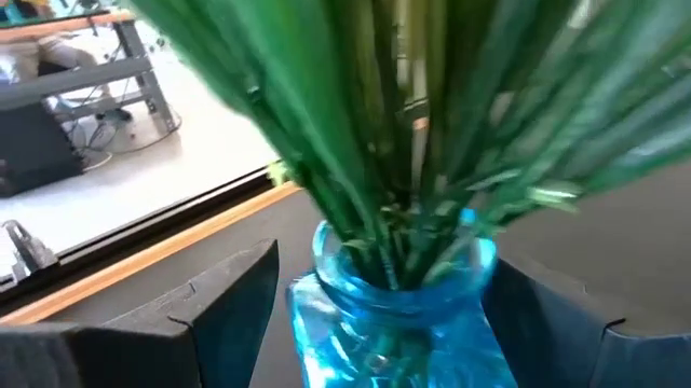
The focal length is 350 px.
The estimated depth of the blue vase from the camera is 99 mm.
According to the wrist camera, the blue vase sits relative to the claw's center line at 16 mm down.
